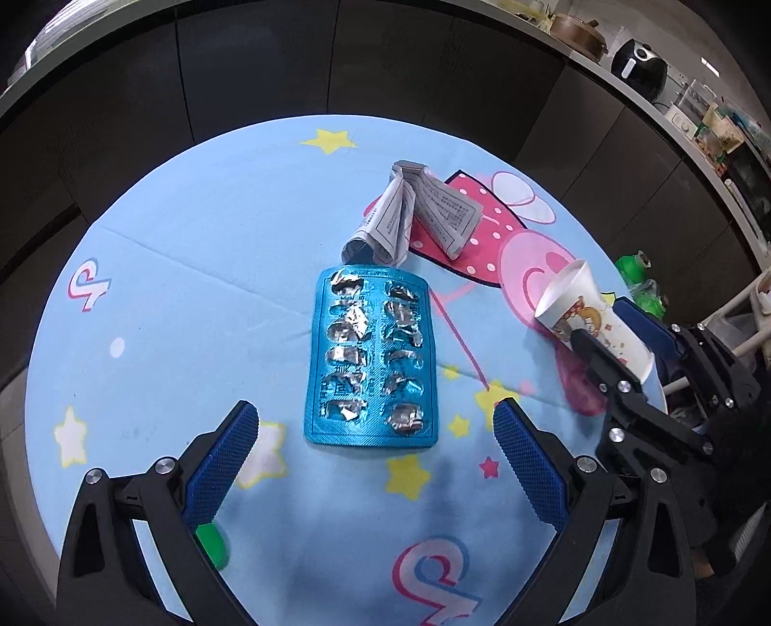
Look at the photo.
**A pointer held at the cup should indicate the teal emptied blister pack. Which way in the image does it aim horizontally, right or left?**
left

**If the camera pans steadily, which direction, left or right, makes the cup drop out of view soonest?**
left

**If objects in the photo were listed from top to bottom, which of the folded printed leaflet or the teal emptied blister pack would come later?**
the teal emptied blister pack

